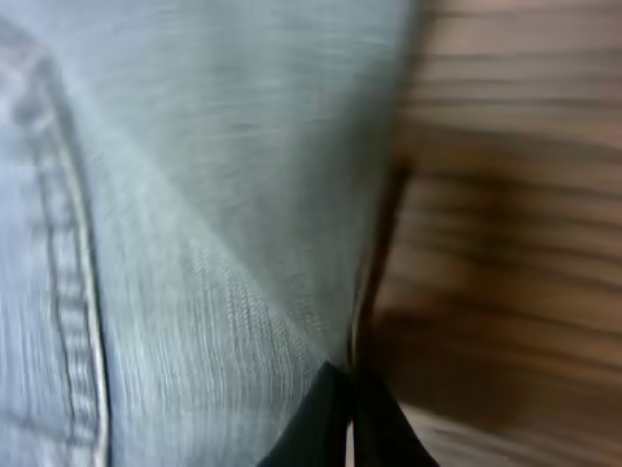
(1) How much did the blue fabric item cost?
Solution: Can't tell from the photo.
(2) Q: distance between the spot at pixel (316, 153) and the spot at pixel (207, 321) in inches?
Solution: 2.2
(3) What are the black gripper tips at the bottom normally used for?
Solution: Grasping and holding things.
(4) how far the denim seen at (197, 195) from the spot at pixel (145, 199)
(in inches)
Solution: 0.7
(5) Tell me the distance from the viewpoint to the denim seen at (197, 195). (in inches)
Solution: 4.5
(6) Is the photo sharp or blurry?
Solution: The photo is blurry, with soft detail across most of the view.
